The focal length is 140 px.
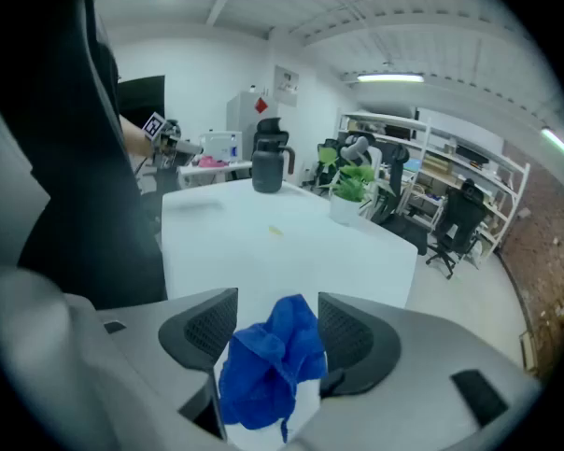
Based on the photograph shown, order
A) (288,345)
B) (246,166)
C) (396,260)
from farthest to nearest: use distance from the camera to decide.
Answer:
(246,166)
(396,260)
(288,345)

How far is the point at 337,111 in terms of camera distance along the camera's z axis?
2.511 meters

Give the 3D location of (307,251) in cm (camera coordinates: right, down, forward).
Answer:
(5.8, 6.0, 31.5)

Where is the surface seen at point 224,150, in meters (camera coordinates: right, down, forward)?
(-0.460, -0.598, 1.002)

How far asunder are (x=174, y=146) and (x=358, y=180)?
0.521m

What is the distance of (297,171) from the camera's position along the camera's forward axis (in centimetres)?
285.5

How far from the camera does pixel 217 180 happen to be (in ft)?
3.601

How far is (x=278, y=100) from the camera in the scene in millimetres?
1792

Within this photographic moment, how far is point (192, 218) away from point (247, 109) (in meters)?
1.625

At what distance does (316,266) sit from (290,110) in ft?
8.881

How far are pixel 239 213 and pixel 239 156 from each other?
0.853 meters

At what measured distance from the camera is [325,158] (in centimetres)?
39.2

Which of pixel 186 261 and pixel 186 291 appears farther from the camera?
pixel 186 261

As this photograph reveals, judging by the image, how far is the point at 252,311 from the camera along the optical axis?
19.1 cm

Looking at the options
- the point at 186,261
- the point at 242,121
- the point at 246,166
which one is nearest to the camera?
the point at 186,261

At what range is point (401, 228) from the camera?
96.4 centimetres

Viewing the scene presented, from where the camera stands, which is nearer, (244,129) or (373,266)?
(373,266)

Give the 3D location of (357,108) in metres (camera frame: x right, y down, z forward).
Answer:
(1.950, -3.017, 2.745)

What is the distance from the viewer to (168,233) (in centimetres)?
31.3

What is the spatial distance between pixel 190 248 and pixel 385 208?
142.2cm

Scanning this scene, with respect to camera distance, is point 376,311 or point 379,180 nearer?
point 376,311

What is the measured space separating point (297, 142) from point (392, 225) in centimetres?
224.6

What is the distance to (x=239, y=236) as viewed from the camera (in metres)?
0.337
